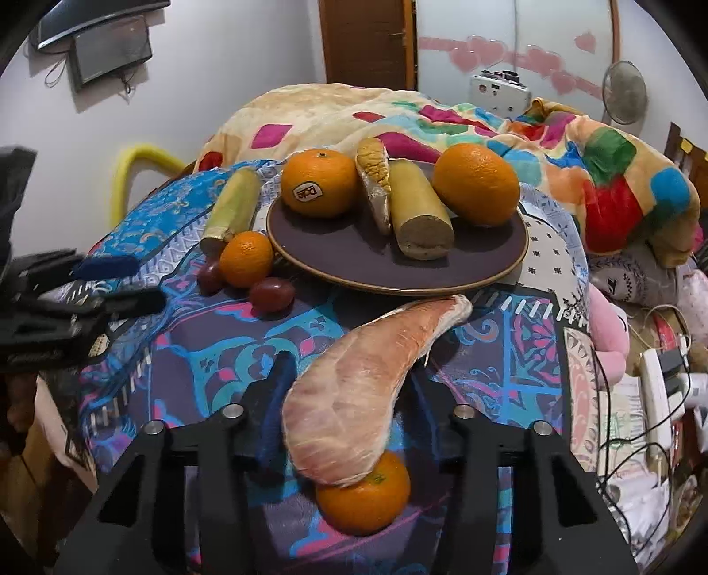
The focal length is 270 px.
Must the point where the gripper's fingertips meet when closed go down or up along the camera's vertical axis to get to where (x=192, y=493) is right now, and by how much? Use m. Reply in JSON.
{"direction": "down", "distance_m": 0.050}

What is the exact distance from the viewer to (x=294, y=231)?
0.619 ft

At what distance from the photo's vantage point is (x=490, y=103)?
3.618ft

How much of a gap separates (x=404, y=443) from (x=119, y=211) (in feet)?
4.47

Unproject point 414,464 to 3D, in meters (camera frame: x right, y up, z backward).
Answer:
(0.028, -0.070, -0.094)

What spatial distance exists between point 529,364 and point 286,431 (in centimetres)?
12.1

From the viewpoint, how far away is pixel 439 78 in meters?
1.36

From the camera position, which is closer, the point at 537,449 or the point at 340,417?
the point at 537,449

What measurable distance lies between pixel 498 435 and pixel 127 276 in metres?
0.25

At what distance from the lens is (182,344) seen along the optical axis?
5.42 inches

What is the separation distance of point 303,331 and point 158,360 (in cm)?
9.1

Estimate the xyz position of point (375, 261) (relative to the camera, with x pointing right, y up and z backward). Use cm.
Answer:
(1.8, 2.0, -16.8)

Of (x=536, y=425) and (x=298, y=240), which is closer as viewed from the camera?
(x=536, y=425)

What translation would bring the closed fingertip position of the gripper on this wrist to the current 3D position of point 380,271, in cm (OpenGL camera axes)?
(1.9, 4.9, -2.8)

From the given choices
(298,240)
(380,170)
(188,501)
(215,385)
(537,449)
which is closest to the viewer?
(537,449)

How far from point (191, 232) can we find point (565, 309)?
1.011 feet

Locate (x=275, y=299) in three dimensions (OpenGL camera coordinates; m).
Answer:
(-0.038, -0.003, -0.146)

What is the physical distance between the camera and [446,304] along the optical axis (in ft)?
0.41

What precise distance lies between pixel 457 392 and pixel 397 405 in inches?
1.14

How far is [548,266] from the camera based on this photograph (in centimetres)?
16.1

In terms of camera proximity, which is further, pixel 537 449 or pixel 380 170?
pixel 380 170

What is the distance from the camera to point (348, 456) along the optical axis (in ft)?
0.23

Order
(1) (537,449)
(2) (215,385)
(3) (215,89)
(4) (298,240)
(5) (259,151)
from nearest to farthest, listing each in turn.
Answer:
(1) (537,449), (2) (215,385), (4) (298,240), (5) (259,151), (3) (215,89)

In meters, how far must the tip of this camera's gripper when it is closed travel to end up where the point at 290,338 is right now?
0.03

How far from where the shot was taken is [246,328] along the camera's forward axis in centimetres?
14.5

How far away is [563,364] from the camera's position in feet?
0.36

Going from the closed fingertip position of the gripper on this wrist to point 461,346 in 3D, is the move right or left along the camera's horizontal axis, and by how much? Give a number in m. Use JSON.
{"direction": "right", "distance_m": 0.058}
